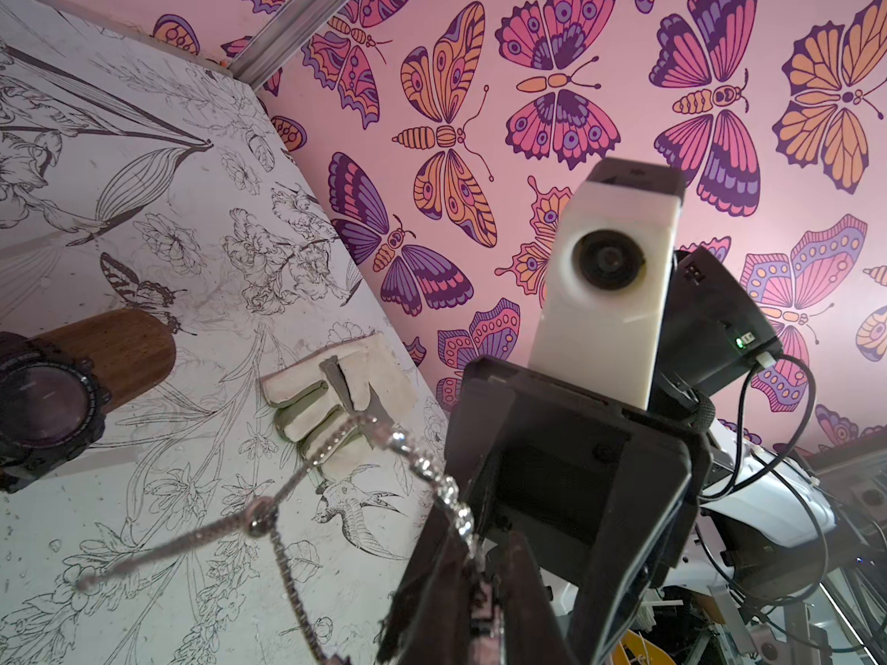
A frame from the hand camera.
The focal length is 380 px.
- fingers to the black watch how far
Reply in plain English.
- Around 22.6cm to the black watch.
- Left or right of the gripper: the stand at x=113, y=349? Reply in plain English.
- Easy: left.
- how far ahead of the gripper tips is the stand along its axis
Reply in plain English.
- 13.3cm ahead.
